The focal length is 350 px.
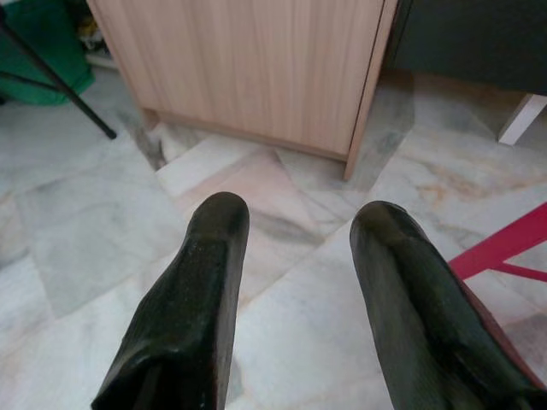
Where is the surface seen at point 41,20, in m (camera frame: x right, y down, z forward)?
(-0.598, -0.470, 0.892)

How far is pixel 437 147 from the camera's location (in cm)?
90.6

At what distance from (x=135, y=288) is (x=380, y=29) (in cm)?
65.6

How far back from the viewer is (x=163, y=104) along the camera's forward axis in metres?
0.844

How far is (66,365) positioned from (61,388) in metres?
0.038

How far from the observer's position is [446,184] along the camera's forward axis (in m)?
0.842

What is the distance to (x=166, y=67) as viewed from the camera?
74.3 centimetres

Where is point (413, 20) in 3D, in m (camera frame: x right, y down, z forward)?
(0.263, -0.349, 0.655)

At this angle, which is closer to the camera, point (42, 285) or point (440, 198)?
point (42, 285)

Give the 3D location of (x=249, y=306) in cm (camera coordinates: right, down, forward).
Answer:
(-4.9, 20.2, 68.7)

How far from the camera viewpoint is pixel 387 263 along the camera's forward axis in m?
0.076

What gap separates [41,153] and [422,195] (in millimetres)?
984

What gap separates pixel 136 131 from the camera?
950 mm

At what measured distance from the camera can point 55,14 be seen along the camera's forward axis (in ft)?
3.007

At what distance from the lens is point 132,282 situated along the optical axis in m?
0.722

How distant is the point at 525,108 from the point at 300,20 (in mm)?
598

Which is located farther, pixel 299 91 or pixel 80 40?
pixel 80 40

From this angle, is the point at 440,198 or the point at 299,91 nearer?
the point at 299,91

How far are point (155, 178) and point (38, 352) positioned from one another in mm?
430

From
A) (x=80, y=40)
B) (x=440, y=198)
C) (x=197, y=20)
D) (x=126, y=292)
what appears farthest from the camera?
(x=80, y=40)

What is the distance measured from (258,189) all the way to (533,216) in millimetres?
552

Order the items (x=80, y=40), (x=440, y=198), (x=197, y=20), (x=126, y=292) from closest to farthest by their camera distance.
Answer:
(x=197, y=20) → (x=126, y=292) → (x=440, y=198) → (x=80, y=40)

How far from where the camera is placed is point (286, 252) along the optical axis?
29.54 inches
